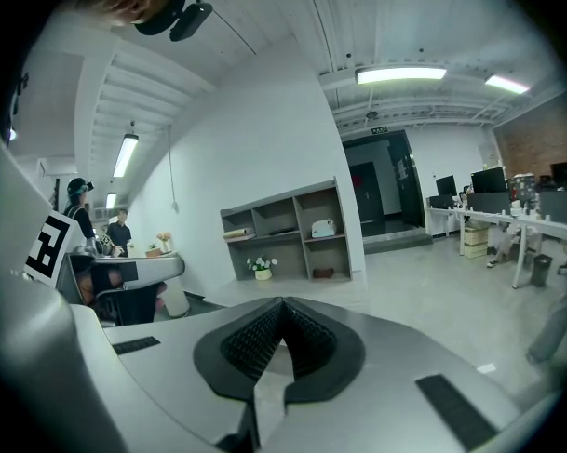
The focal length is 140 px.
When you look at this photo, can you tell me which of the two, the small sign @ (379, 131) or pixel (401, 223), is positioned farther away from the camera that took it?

pixel (401, 223)

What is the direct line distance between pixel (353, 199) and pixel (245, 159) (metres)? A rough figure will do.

0.8 metres

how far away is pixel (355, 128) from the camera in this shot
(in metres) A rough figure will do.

2.3 metres

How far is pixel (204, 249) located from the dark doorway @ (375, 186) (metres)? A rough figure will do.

4.6 metres

